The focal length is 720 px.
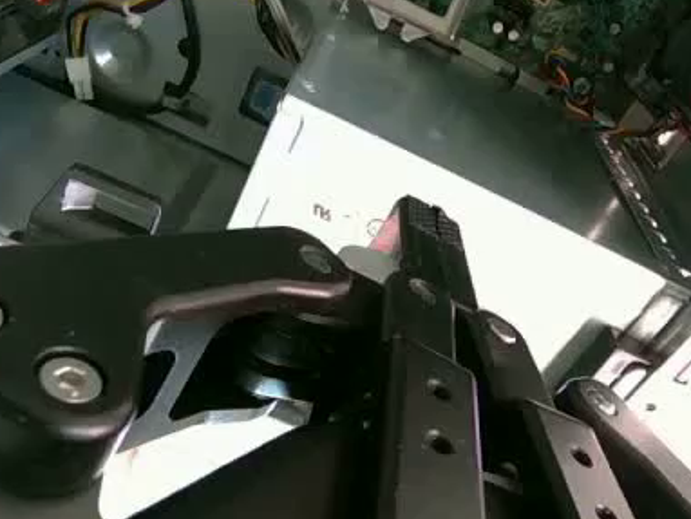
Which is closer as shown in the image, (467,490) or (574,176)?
(467,490)

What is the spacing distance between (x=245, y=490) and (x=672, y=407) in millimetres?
189

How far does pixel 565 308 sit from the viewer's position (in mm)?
225

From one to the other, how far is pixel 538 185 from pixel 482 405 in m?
0.136

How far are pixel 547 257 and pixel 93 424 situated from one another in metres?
0.171

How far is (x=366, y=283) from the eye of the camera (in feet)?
0.413

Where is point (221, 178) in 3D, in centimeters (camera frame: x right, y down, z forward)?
(-6.1, -4.0, 35.7)

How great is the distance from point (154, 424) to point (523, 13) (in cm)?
26.6

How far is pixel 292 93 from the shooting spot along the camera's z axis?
0.657 feet

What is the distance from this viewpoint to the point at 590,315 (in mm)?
225

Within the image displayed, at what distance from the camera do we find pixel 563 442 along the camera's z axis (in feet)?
0.307

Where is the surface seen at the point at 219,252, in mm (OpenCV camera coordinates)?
(-18, -1, 105)

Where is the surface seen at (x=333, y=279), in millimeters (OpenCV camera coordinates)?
(-2, 3, 112)

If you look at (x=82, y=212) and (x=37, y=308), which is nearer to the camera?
(x=37, y=308)

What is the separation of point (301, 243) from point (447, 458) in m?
0.049

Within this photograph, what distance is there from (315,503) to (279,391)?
36 millimetres

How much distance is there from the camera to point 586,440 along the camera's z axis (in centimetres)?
9.7

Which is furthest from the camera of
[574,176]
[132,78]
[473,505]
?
[132,78]

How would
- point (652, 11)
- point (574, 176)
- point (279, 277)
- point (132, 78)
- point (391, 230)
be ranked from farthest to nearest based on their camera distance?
point (132, 78) > point (652, 11) > point (574, 176) > point (391, 230) > point (279, 277)

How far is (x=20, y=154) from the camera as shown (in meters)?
0.284

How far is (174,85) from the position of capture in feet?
1.164

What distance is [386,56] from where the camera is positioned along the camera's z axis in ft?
0.892

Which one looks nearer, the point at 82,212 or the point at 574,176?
the point at 82,212
